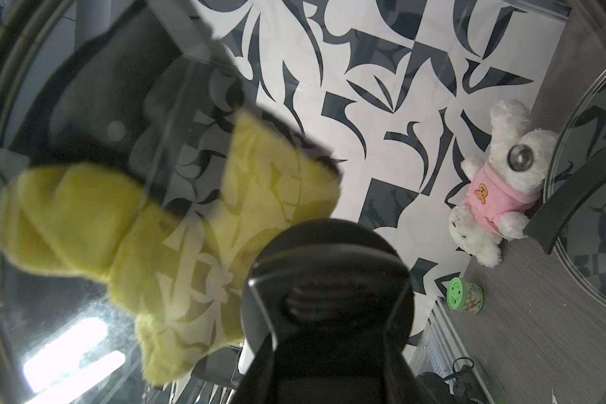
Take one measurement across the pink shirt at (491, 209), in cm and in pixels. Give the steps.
Actual size: about 9.3 cm
Endpoints: (482, 227), (507, 184)
Size in pixels = sqrt((507 - 482)^2 + (227 - 184)^2) = 50 px
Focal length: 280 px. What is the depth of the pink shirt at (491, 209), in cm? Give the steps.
Depth = focal length * actual size / size in pixels = 280 * 9.3 / 50 = 52.1 cm
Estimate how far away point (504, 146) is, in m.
0.526
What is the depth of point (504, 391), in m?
0.497
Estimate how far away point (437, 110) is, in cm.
69.1
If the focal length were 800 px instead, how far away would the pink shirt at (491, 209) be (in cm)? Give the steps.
Depth = focal length * actual size / size in pixels = 800 * 9.3 / 50 = 148.8 cm
